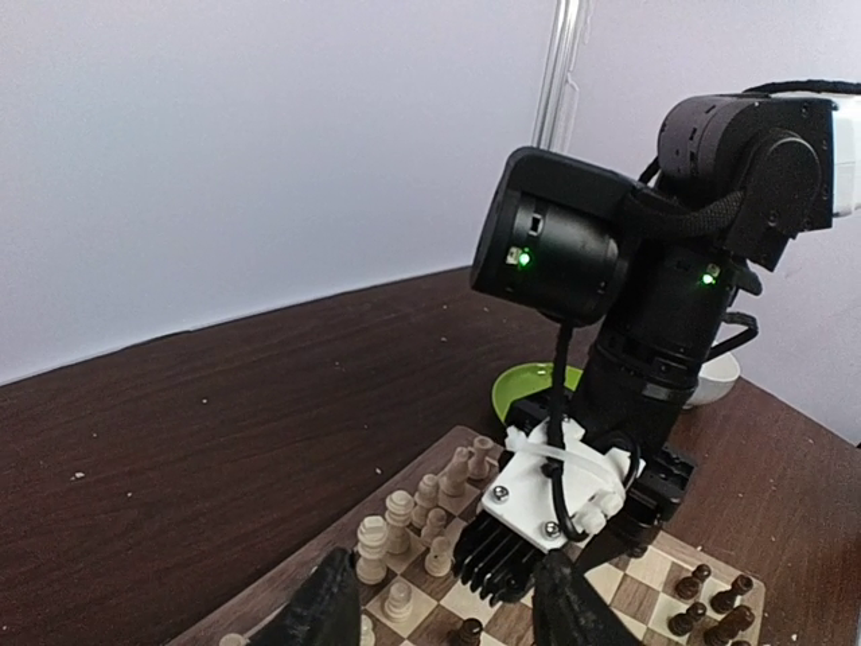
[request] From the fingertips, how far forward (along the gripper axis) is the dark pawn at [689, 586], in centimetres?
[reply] About 9 centimetres.
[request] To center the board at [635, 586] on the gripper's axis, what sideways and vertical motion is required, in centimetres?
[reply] You'd move 12 centimetres right and 17 centimetres down.
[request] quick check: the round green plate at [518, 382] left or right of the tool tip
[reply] The round green plate at [518, 382]? right.
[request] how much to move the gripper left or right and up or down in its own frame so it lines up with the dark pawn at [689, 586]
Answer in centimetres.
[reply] Move 16 centimetres right and 16 centimetres down.
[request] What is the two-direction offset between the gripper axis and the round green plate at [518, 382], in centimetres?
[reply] Shift 7 centimetres right and 15 centimetres down.
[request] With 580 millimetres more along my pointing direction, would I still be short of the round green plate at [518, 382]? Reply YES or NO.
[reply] NO.
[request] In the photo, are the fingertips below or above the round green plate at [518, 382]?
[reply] In the photo, the fingertips are below the round green plate at [518, 382].
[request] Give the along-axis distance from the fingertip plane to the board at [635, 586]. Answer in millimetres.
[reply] 97 millimetres forward.
